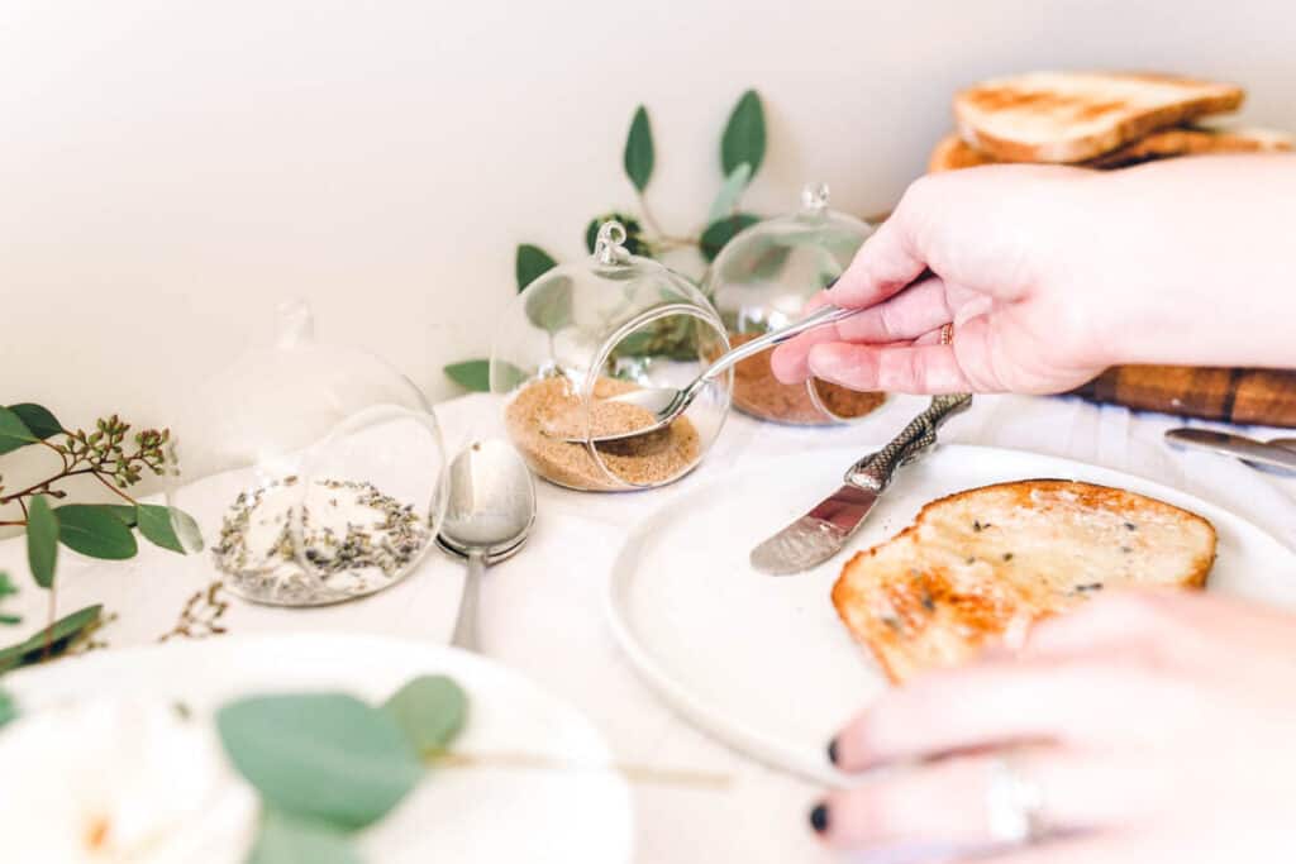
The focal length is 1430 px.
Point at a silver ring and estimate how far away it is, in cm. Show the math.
Pixel: (1013, 805)
Edge pixels: (1003, 757), (1021, 844)
Span in pixels = sqrt((1021 - 1003)^2 + (844 - 757)^2) = 89 px
Real span: about 2.0 cm
Distance from the camera = focal length * real span / span in pixels = 1430 * 2.0 / 89 = 32.1 cm
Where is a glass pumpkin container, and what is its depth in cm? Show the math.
Pixel: (308, 471)
Edge pixels: (281, 308), (346, 597)
Span in pixels = sqrt((346 - 281)^2 + (597 - 308)^2) = 296 px
Real span: about 9.1 cm
Distance from the camera = focal length * real span / span in pixels = 1430 * 9.1 / 296 = 44.0 cm
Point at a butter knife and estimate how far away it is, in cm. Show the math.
Pixel: (852, 496)
Edge pixels: (768, 574), (963, 392)
Span in pixels = sqrt((963 - 768)^2 + (574 - 392)^2) = 267 px
Real span: about 9.1 cm
Distance from the camera = focal length * real span / span in pixels = 1430 * 9.1 / 267 = 48.7 cm
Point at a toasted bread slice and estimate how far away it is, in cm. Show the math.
Pixel: (1011, 564)
Edge pixels: (838, 611), (1202, 519)
Span in pixels = sqrt((1202 - 838)^2 + (611 - 519)^2) = 375 px
Real span: about 11.7 cm
Distance from the camera = focal length * real span / span in pixels = 1430 * 11.7 / 375 = 44.6 cm
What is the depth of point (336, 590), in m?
0.43
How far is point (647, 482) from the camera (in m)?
0.52
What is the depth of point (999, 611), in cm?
41.4
